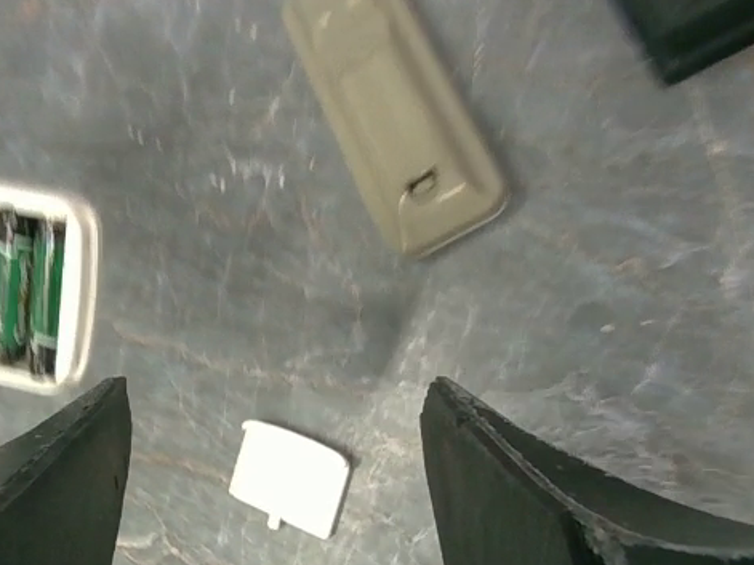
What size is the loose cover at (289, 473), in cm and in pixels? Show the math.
Real size ~ 4.1 cm
Edges: (275, 529), (301, 432)
Size in pixels = sqrt((301 - 275)**2 + (529 - 432)**2) = 100 px
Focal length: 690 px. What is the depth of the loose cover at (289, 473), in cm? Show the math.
Distance = focal length * real size / size in pixels = 690 * 4.1 / 100 = 28.3 cm
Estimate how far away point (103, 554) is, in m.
0.12
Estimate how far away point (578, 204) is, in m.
0.25
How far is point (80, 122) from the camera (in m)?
0.37
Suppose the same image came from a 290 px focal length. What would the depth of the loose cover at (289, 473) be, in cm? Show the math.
Distance = focal length * real size / size in pixels = 290 * 4.1 / 100 = 11.9 cm
